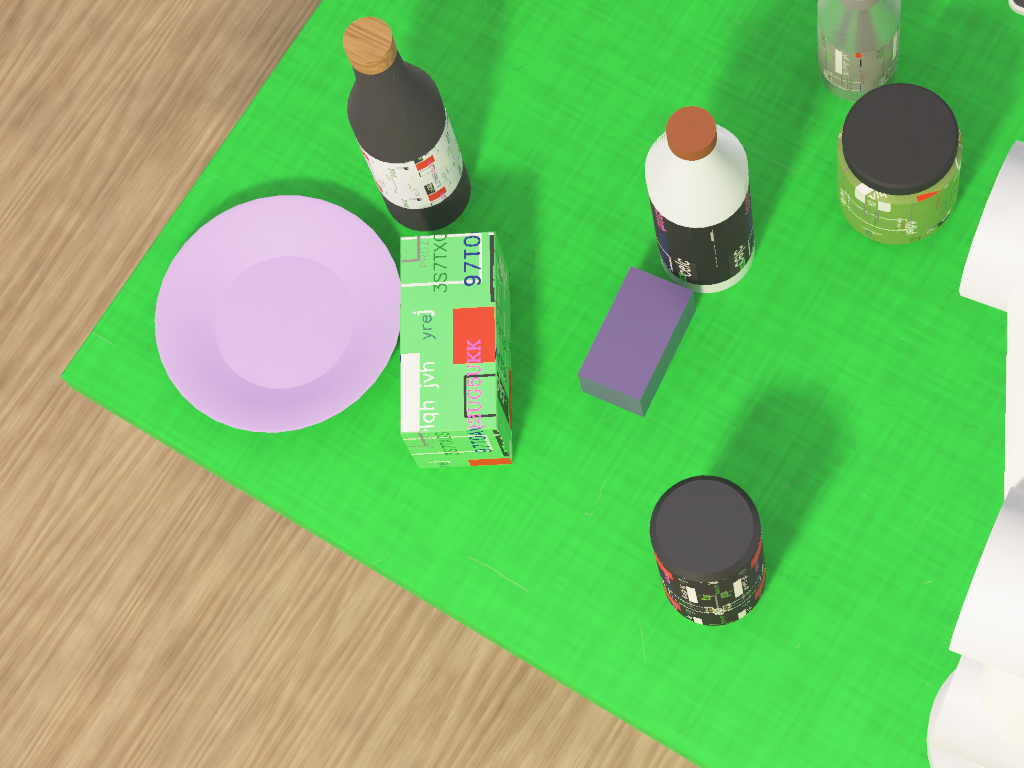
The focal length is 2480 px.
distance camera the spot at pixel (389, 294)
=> about 1.65 meters
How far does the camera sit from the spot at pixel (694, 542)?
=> about 1.47 meters
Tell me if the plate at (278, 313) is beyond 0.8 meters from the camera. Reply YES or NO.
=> YES
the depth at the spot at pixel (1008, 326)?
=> about 1.27 meters
